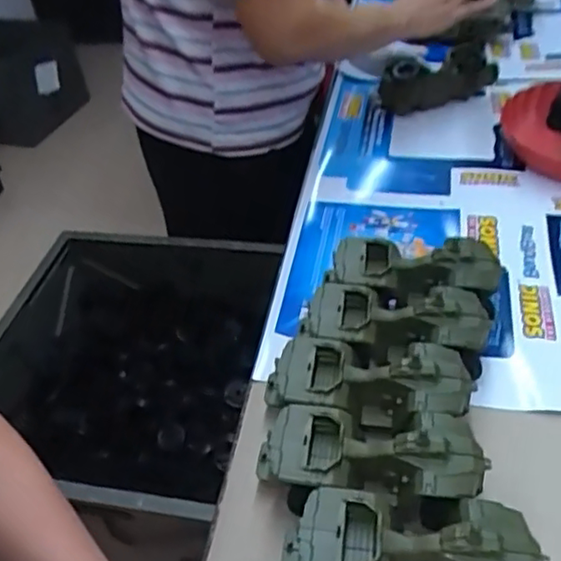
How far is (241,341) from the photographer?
1.01 meters

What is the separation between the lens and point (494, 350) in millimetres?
695

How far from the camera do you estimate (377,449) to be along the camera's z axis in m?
0.53

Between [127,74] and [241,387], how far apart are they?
485 mm

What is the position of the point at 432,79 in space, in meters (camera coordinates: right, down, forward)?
(0.232, -0.306, 0.992)

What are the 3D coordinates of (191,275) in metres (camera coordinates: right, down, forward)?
(-0.138, -0.008, 0.979)

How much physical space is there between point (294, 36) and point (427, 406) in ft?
1.62

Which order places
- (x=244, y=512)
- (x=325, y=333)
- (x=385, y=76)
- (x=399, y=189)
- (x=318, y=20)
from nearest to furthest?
1. (x=244, y=512)
2. (x=325, y=333)
3. (x=318, y=20)
4. (x=399, y=189)
5. (x=385, y=76)

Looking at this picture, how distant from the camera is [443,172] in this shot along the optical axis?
93.1cm

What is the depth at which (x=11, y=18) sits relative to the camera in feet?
8.14

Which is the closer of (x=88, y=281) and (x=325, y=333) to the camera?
(x=325, y=333)

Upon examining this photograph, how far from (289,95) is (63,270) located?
430 millimetres

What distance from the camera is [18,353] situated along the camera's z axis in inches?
36.73

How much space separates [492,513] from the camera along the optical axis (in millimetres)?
477

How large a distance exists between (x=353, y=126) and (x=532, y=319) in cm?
45.1

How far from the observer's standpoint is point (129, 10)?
856 millimetres

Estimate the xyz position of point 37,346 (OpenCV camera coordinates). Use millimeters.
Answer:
(-368, 101, 943)

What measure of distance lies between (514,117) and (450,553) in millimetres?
718

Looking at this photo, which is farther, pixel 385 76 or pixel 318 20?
pixel 385 76

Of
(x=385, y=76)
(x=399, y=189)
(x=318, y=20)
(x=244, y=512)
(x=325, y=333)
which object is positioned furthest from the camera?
(x=385, y=76)

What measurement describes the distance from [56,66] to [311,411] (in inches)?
83.03

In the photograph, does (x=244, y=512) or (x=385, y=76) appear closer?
(x=244, y=512)

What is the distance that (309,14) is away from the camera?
0.75m
